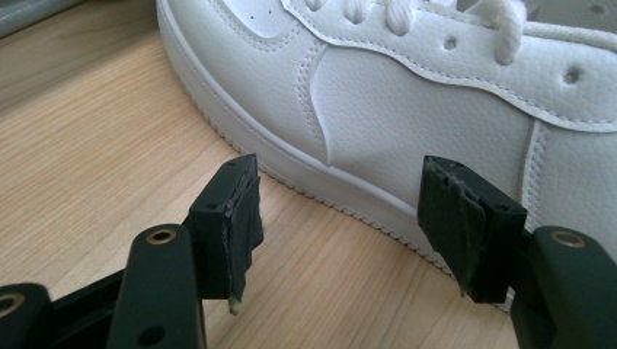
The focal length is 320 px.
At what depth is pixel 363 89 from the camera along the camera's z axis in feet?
0.390

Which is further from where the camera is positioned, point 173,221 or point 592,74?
point 173,221

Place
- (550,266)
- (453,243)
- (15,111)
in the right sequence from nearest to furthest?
(550,266) → (453,243) → (15,111)

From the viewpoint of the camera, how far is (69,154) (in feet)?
0.457

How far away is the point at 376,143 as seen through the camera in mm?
117

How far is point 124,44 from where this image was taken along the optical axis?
6.63 inches

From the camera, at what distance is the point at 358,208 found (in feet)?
0.484

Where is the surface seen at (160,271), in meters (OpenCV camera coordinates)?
(-0.027, 0.018, 0.058)

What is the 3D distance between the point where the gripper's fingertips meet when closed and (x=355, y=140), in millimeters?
27

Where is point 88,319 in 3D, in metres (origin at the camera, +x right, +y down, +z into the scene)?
(-0.043, 0.029, 0.061)

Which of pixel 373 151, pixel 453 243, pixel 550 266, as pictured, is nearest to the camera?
pixel 550 266

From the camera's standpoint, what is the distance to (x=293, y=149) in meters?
0.136

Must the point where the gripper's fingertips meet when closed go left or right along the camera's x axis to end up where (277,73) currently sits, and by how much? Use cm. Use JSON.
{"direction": "left", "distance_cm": 2.3}

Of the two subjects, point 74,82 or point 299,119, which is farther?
point 74,82

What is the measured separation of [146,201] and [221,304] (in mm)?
56

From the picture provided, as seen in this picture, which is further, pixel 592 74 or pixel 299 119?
pixel 299 119

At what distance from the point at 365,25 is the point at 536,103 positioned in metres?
0.053

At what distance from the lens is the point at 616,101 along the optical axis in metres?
0.079

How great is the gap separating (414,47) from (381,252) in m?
0.094

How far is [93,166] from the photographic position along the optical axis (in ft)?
0.457

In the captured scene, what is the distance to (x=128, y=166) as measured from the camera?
0.142m

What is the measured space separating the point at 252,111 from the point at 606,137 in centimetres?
11.6

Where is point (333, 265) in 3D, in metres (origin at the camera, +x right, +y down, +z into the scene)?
(0.012, 0.042, 0.143)

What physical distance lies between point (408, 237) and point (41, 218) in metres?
0.157

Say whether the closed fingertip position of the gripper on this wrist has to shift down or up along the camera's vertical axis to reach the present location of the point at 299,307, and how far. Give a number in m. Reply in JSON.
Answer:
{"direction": "down", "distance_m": 0.050}

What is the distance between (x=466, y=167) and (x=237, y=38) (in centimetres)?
10.0

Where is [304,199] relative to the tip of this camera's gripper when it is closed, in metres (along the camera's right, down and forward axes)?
(-0.012, 0.006, 0.041)
